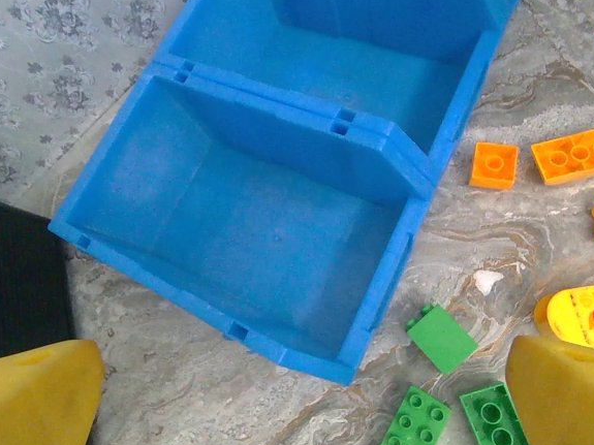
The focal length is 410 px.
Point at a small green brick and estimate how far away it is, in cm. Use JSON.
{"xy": [437, 332], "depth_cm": 28.6}
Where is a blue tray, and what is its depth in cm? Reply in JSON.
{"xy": [257, 185], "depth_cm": 39.0}
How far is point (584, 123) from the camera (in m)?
0.336
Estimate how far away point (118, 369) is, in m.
0.370
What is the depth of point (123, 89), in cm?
49.3
